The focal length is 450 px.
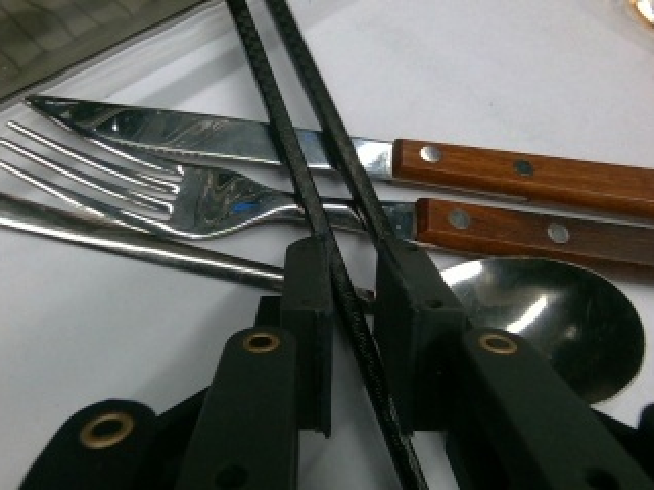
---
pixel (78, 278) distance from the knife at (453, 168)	104 millimeters
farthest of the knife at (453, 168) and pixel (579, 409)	the knife at (453, 168)
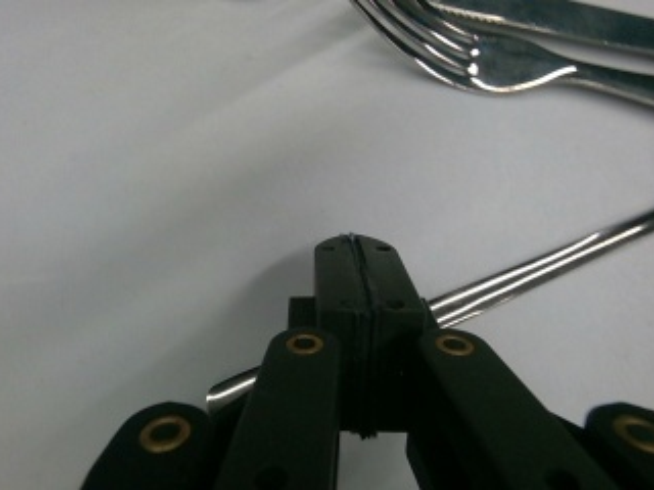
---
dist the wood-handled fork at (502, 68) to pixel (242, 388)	118 millimeters
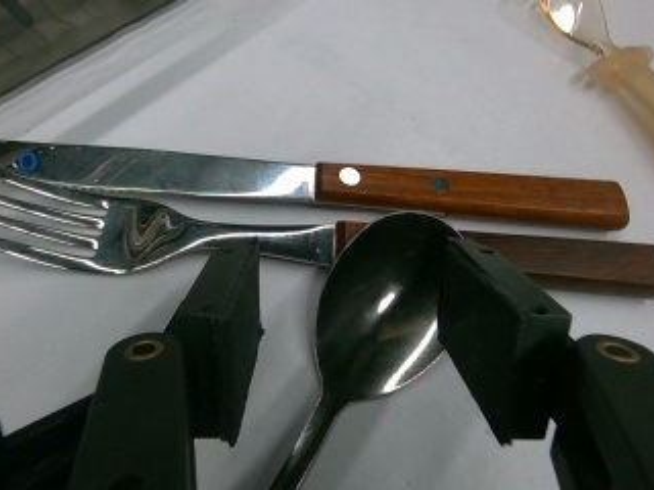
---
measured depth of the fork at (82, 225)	122 millimeters
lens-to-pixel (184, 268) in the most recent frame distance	123 millimeters
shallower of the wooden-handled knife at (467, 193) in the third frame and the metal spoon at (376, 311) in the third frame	the metal spoon
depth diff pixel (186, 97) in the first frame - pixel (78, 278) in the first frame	31 millimeters
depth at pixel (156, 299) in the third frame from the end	110 millimeters
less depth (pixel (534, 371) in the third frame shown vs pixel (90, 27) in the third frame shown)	pixel (534, 371) in the third frame shown
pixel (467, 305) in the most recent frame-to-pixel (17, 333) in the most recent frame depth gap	24 millimeters
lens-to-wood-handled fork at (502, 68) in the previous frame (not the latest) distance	135 millimeters
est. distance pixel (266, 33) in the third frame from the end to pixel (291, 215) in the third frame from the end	78 millimeters
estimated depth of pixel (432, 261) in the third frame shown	104 millimeters
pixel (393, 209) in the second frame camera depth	123 millimeters
